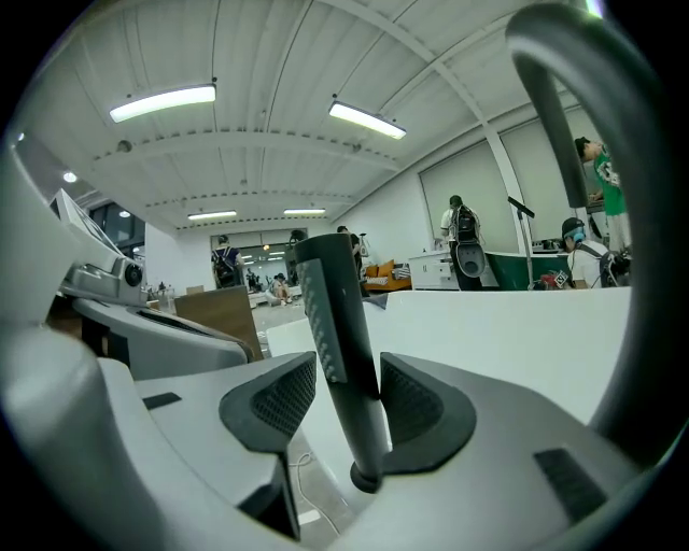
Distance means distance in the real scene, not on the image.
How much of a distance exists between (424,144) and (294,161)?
8.406 ft

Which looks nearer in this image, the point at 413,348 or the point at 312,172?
the point at 413,348

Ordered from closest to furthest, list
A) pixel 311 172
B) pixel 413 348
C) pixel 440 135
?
1. pixel 413 348
2. pixel 440 135
3. pixel 311 172

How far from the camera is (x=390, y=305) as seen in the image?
82.1 centimetres

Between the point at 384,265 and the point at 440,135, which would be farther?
the point at 384,265

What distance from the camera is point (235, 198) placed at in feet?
10.87

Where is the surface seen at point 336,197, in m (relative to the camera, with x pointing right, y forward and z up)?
(-0.323, 4.625, 2.326)

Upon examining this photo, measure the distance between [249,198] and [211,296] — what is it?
3.71m

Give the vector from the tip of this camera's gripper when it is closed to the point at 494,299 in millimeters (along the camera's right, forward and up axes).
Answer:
(580, 395, -45)

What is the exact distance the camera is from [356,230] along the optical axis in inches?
205.31

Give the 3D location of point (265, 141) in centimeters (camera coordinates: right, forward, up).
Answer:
(-117.8, 181.0, 192.0)

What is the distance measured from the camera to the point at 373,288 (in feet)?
13.21

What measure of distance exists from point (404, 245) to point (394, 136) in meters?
2.37

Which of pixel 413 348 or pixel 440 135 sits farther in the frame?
pixel 440 135

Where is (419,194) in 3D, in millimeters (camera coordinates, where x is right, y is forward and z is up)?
(1560, 3145, 1740)

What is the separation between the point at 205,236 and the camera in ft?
13.09

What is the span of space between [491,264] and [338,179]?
364.5cm

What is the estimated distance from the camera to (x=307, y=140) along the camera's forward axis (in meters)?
2.10

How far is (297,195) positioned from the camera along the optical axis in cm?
411.8

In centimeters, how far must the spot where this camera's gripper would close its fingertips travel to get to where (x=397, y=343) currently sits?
74.3

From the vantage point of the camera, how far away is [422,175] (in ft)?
9.97

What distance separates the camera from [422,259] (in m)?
2.79

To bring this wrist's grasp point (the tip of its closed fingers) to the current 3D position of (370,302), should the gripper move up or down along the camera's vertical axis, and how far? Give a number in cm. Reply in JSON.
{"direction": "down", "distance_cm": 8.8}

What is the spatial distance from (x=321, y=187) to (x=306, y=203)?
26.94 inches

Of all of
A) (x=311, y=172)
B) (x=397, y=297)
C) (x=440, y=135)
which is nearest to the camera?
(x=397, y=297)

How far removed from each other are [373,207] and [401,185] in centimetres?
108.8

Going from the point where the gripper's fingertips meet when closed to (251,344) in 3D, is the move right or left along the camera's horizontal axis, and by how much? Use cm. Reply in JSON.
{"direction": "left", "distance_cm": 64.4}
